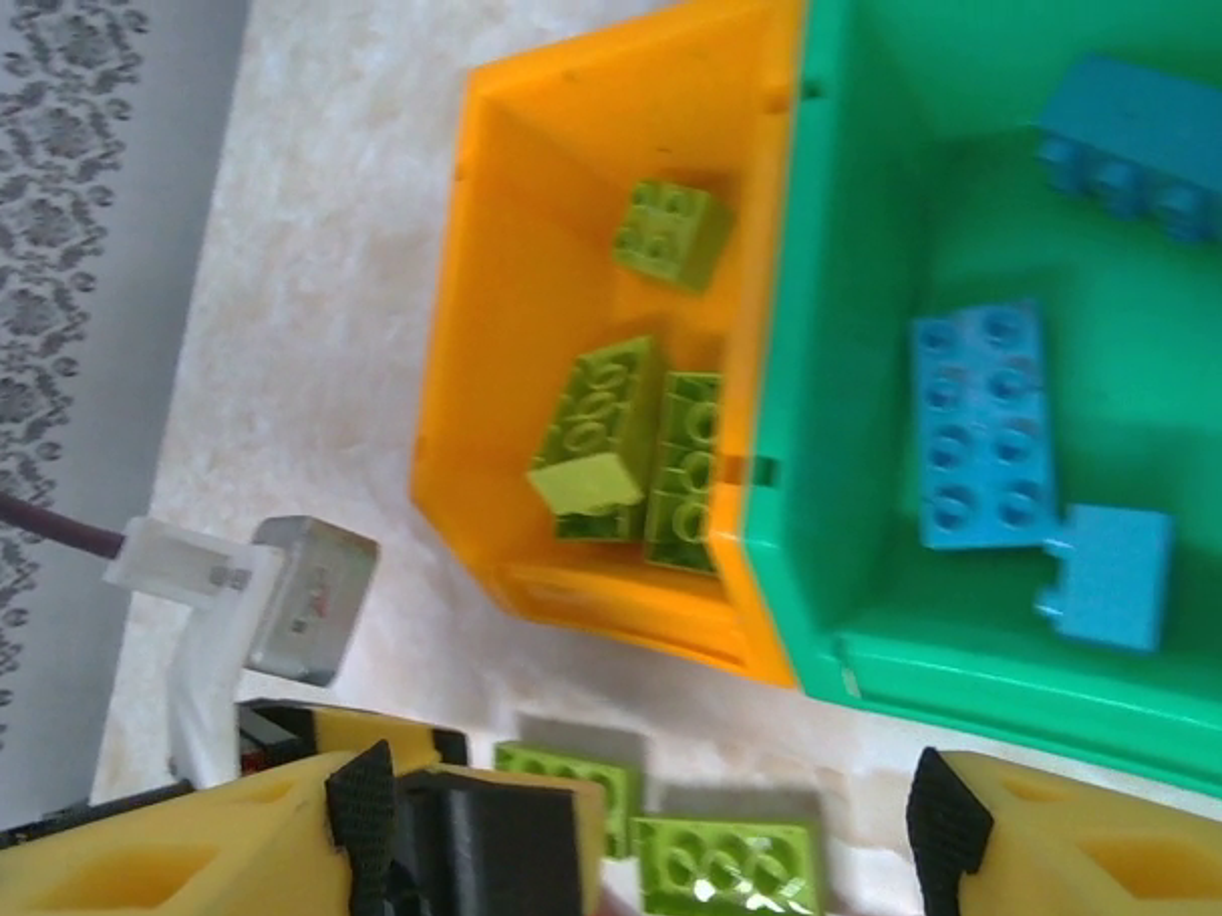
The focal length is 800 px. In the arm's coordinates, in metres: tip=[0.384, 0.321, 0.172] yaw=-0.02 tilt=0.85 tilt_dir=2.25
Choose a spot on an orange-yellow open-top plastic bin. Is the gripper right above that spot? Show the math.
Orange-yellow open-top plastic bin: at (681, 91)
Where the gripper would land: (946, 702)
Offset right in the picture ≈ -0.057 m
Offset up in the picture ≈ 0.174 m
Picture right, in the arm's axes = (cos(yaw), sin(yaw)) = (cos(-0.02), sin(-0.02)) = (1.000, -0.020)
Picture up, in the arm's axes = (-sin(yaw), cos(yaw)) = (0.020, 1.000)
Move = offset right × picture right + offset up × picture up = -0.057 × (1.000, -0.020) + 0.174 × (0.020, 1.000) = (-0.054, 0.175) m
New position = tip + move = (0.384, 0.321) + (-0.054, 0.175) = (0.330, 0.496) m
Distance to move = √((-0.054)² + 0.175²) = 0.183 m
Lined up (within 0.02 m)? 0.183 ≥ 0.02, so no
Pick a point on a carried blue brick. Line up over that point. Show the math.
Carried blue brick: at (1182, 151)
Where the gripper would land: (946, 702)
Offset right in the picture ≈ 0.060 m
Offset up in the picture ≈ 0.124 m
Picture right, in the arm's axes = (cos(yaw), sin(yaw)) = (cos(-0.02), sin(-0.02)) = (1.000, -0.020)
Picture up, in the arm's axes = (-sin(yaw), cos(yaw)) = (0.020, 1.000)
Move = offset right × picture right + offset up × picture up = 0.060 × (1.000, -0.020) + 0.124 × (0.020, 1.000) = (0.062, 0.123) m
New position = tip + move = (0.384, 0.321) + (0.062, 0.123) = (0.446, 0.444) m
Distance to move = √(0.062² + 0.123²) = 0.138 m
Lined up to begin with (within 0.02 m)? 0.138 ≥ 0.02, so no
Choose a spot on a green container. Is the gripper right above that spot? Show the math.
Green container: at (923, 212)
Where the gripper would land: (946, 702)
Offset right in the picture ≈ -0.004 m
Offset up in the picture ≈ 0.137 m
Picture right, in the arm's axes = (cos(yaw), sin(yaw)) = (cos(-0.02), sin(-0.02)) = (1.000, -0.020)
Picture up, in the arm's axes = (-sin(yaw), cos(yaw)) = (0.020, 1.000)
Move = offset right × picture right + offset up × picture up = -0.004 × (1.000, -0.020) + 0.137 × (0.020, 1.000) = (-0.001, 0.137) m
New position = tip + move = (0.384, 0.321) + (-0.001, 0.137) = (0.383, 0.458) m
Distance to move = √((-0.001)² + 0.137²) = 0.137 m
Lined up (within 0.02 m)? 0.137 ≥ 0.02, so no
